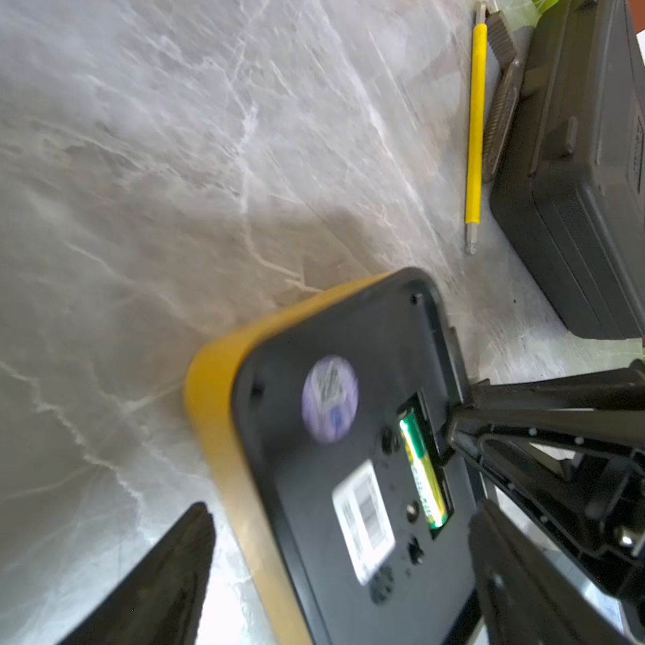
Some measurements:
Suppose the image is mirrored across its horizontal midline. Is the green battery at <431, 493> then left or right of centre?
Right.
Sliding the camera sideways to centre the green battery at <431, 493>, which way should it move, right or left?
Right.
